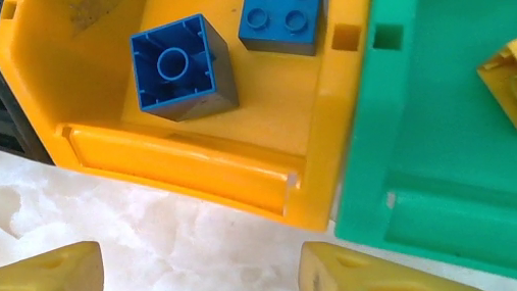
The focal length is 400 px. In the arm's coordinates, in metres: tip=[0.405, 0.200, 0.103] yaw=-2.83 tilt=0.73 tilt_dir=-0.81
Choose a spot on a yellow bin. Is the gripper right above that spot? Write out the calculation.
Yellow bin: at (178, 157)
Going straight down, the gripper lands at: (275, 227)
Gap right in the picture ≈ -0.026 m
Gap up in the picture ≈ 0.028 m
Picture right, in the arm's axes = (cos(yaw), sin(yaw)) = (cos(-2.83), sin(-2.83)) = (-0.952, -0.307)
Picture up, in the arm's axes = (-sin(yaw), cos(yaw)) = (0.307, -0.952)
Move = gap right · picture right + gap up · picture up = -0.026 · (-0.952, -0.307) + 0.028 · (0.307, -0.952) = (0.033, -0.019) m
Target = tip + move = (0.405, 0.200) + (0.033, -0.019) = (0.438, 0.181) m
Length of the move = √(0.033² + (-0.019)²) = 0.038 m
Lined up (within 0.02 m)? 0.038 ≥ 0.02, so no
